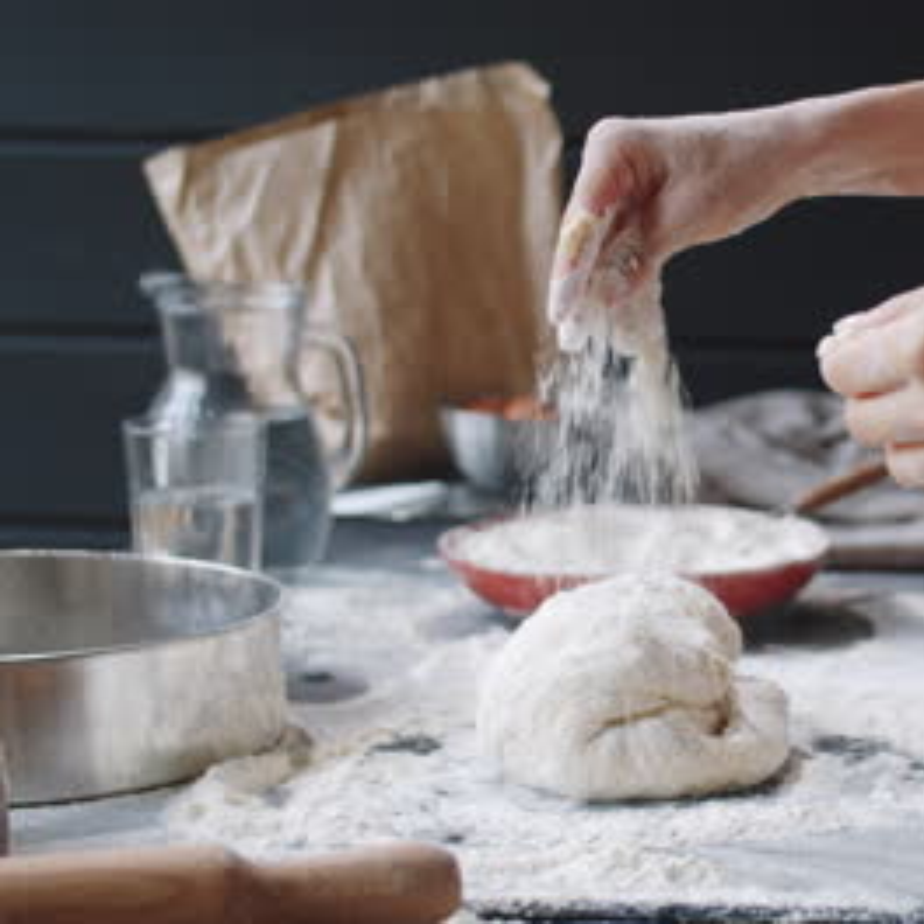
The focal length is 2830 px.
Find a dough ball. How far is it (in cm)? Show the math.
Position in the image: (631, 698)
Opposite edges: (484, 687), (785, 708)
Size in the image = √((785 − 484)² + (708 − 687)²) = 302 px
Real size ≈ 16.3 cm
Distance = focal length × real size ÷ size in the image = 2830 × 16.3 ÷ 302 = 152.7 cm
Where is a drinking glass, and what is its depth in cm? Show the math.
Position in the image: (197, 488)
Opposite edges: (169, 421), (229, 561)
Size in the image = √((229 − 169)² + (561 − 421)²) = 152 px
Real size ≈ 9.9 cm
Distance = focal length × real size ÷ size in the image = 2830 × 9.9 ÷ 152 = 184.3 cm
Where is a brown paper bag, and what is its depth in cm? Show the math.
Position in the image: (393, 239)
Opposite edges: (162, 152), (540, 309)
Size in the image = √((540 − 162)² + (309 − 152)²) = 409 px
Real size ≈ 34.0 cm
Distance = focal length × real size ÷ size in the image = 2830 × 34.0 ÷ 409 = 235.3 cm
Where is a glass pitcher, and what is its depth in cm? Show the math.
Position in the image: (264, 383)
Opposite edges: (180, 274), (327, 544)
Size in the image = √((327 − 180)² + (544 − 274)²) = 307 px
Real size ≈ 21.6 cm
Distance = focal length × real size ÷ size in the image = 2830 × 21.6 ÷ 307 = 199.1 cm
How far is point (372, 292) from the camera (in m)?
2.33
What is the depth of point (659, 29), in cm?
250.3
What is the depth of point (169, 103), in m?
2.54
